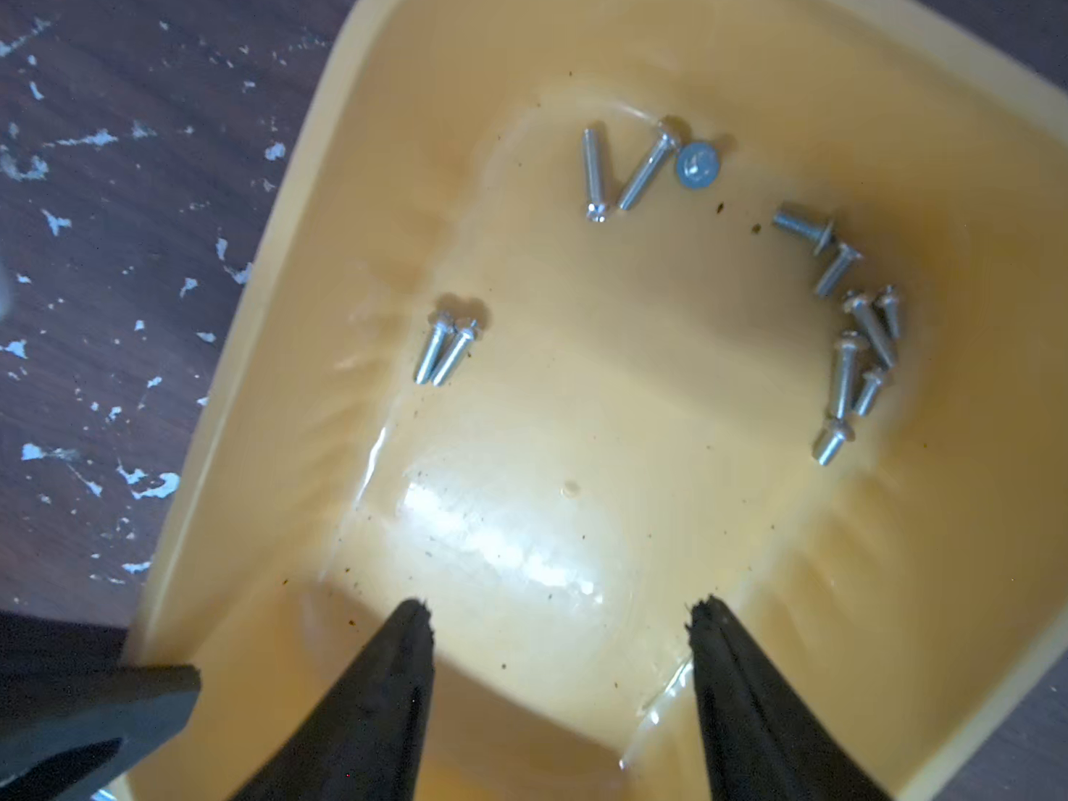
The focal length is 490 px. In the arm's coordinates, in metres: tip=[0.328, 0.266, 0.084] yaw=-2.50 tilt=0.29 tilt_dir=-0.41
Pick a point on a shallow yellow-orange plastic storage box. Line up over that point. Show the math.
Shallow yellow-orange plastic storage box: at (603, 482)
Spot straight below the gripper: (587, 468)
Gap right in the image: about 0.006 m
Gap up in the image: about -0.004 m
Image right, in the arm's axes = (cos(yaw), sin(yaw)) = (cos(-2.50), sin(-2.50)) = (-0.801, -0.598)
Image up, in the arm's axes = (-sin(yaw), cos(yaw)) = (0.598, -0.801)
Move = gap right * image right + gap up * image up = 0.006 * (-0.801, -0.598) + (-0.004) * (0.598, -0.801) = (-0.007, 0.000) m
New position = tip + move = (0.328, 0.266) + (-0.007, 0.000) = (0.321, 0.266) m
Length of the move = sqrt((-0.007)^2 + 0.000^2) = 0.007 m
Lined up before the move (within 0.02 m)? 0.007 < 0.02, so yes
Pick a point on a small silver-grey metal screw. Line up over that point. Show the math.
Small silver-grey metal screw: at (666, 144)
Spot straight below the gripper: (587, 468)
Gap right in the image: about 0.021 m
Gap up in the image: about 0.097 m
Image right, in the arm's axes = (cos(yaw), sin(yaw)) = (cos(-2.50), sin(-2.50)) = (-0.801, -0.598)
Image up, in the arm's axes = (-sin(yaw), cos(yaw)) = (0.598, -0.801)
Move = gap right * image right + gap up * image up = 0.021 * (-0.801, -0.598) + 0.097 * (0.598, -0.801) = (0.041, -0.090) m
New position = tip + move = (0.328, 0.266) + (0.041, -0.090) = (0.369, 0.176) m
Length of the move = sqrt(0.041^2 + (-0.090)^2) = 0.099 m
Lined up before the move (within 0.02 m)? 0.099 >= 0.02, so no
